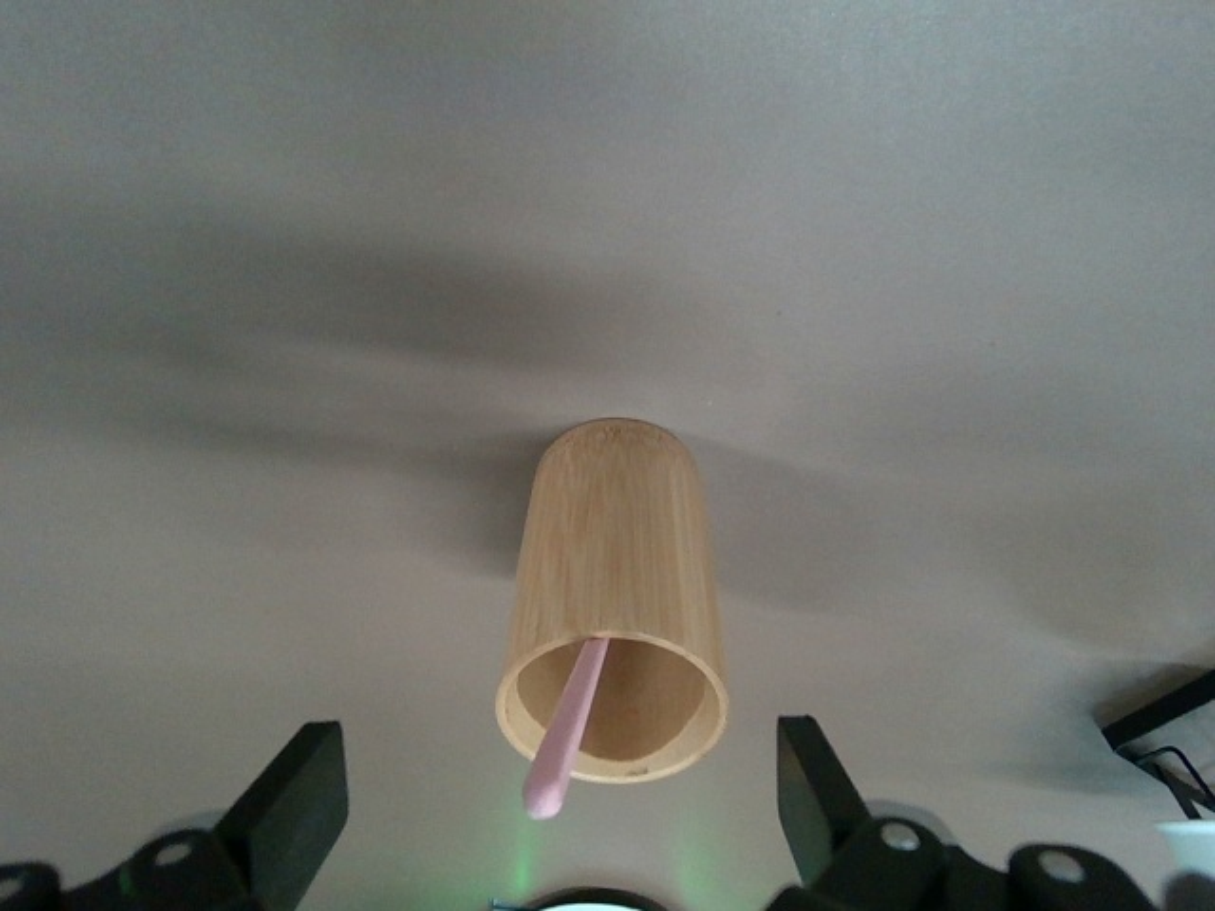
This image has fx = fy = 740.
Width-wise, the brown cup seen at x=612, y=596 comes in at 3.0 in.
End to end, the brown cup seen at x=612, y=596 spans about 5.7 in.
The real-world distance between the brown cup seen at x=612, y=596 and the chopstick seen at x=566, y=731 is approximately 2.1 in.
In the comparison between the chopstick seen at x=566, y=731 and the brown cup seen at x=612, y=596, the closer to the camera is the chopstick.
